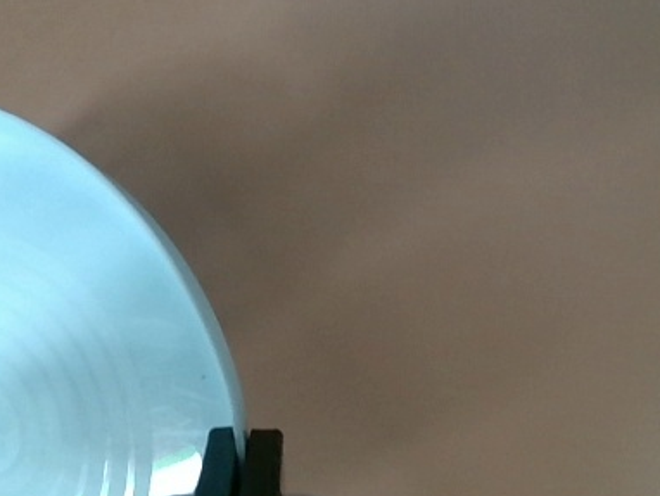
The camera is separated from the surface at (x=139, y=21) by 0.412 m.
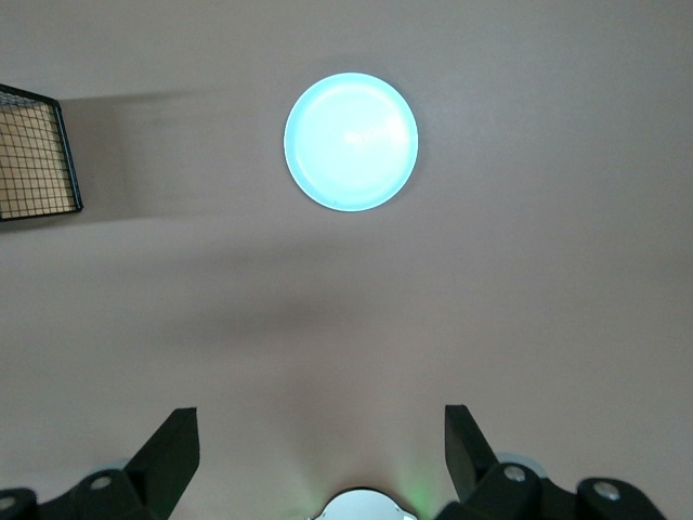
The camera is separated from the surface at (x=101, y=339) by 0.664 m.
